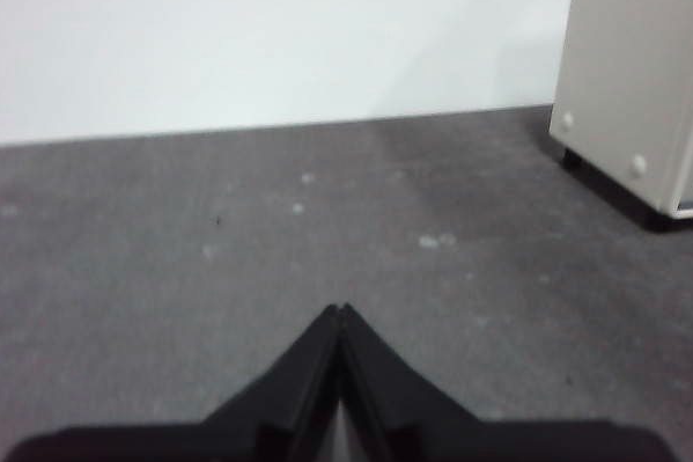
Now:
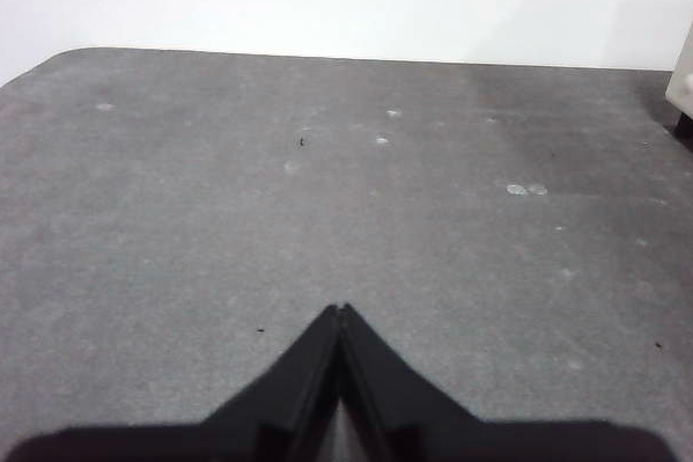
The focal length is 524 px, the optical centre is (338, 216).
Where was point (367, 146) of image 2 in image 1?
[284, 217]
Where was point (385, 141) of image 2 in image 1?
[302, 209]
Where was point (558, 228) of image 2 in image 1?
[468, 276]
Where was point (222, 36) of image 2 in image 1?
[129, 120]
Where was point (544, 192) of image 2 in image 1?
[453, 241]
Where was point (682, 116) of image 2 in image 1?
[566, 150]
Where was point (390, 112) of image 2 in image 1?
[304, 178]
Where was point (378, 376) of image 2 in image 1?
on the gripper
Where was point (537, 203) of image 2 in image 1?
[448, 253]
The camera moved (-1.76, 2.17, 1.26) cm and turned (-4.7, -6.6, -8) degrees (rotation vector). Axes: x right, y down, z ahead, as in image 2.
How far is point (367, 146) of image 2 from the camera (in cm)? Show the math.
Match in image 1: (284, 217)
Lens distortion: small
Corrected for the turn = (284, 217) rotated by (4.7, 6.6, 8) degrees = (348, 171)
Shift in y = 171 - 146 = 25 px
Pixels from centre = 171 - 216 = -45 px
Depth = (focal length * move down - pixels from centre * move ahead) / shift = (524 * 2.17 - (-45) * 1.26) / 25 = (1137.08 - (-56.7)) / 25 = 1193.78 / 25 = 47.8 cm
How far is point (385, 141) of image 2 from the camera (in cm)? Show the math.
Match in image 1: (302, 209)
Lens distortion: small
Corrected for the turn = (302, 209) rotated by (4.7, 6.6, 8) degrees = (367, 165)
Shift in y = 165 - 141 = 24 px
Pixels from centre = 165 - 216 = -51 px
Depth = (focal length * move down - pixels from centre * move ahead) / shift = (524 * 2.17 - (-51) * 1.26) / 24 = (1137.08 - (-64.26)) / 24 = 1201.34 / 24 = 50.1 cm
